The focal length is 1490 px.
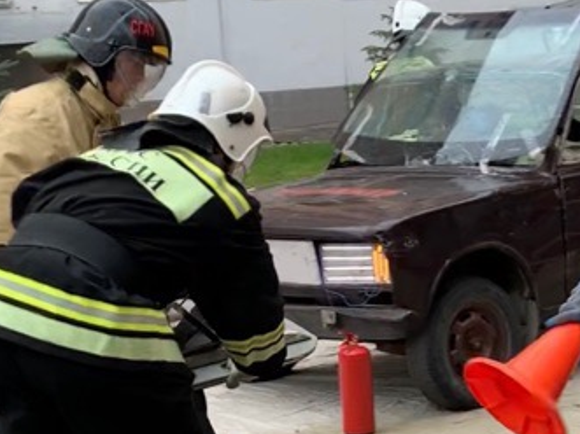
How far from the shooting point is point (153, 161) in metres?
4.14

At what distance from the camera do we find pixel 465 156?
756 centimetres

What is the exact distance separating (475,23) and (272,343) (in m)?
4.29

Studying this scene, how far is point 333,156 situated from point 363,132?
0.69ft

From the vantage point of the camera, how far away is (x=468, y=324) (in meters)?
6.95

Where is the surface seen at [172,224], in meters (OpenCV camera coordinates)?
(-0.32, 0.02, 4.04)

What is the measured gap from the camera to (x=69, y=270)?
3885 millimetres

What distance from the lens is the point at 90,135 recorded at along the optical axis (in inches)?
197

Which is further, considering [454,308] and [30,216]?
[454,308]

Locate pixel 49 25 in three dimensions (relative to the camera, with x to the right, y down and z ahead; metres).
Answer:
(-3.13, -2.49, 19.74)

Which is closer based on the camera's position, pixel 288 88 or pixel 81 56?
pixel 81 56

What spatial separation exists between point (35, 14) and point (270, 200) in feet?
43.1

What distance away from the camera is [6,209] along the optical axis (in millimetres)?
4924

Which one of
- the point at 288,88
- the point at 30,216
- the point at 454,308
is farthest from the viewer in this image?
the point at 288,88

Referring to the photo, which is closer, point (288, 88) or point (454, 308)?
point (454, 308)

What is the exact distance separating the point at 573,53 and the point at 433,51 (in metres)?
0.84

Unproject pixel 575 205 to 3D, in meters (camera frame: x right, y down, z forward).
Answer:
(1.40, -0.05, 7.33)

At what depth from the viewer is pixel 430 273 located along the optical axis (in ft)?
21.9

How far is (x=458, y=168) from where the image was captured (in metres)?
7.48

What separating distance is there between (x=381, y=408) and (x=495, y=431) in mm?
745

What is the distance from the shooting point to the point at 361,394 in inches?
256

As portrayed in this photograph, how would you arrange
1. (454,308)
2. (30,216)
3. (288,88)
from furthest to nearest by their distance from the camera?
1. (288,88)
2. (454,308)
3. (30,216)

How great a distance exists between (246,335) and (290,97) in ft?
59.0
